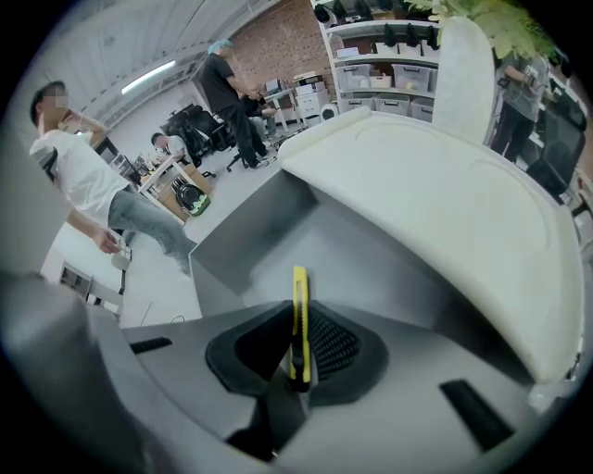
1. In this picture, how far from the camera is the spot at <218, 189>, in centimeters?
roughly 182.1 centimeters
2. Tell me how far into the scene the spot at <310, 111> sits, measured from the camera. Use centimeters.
roughly 187.2 centimeters
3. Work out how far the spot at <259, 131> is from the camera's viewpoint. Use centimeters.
roughly 200.3 centimeters
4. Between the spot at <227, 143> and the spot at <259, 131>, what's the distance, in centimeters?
roughly 66.0 centimeters
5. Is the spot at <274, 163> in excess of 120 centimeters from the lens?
yes
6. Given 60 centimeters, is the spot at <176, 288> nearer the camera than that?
no
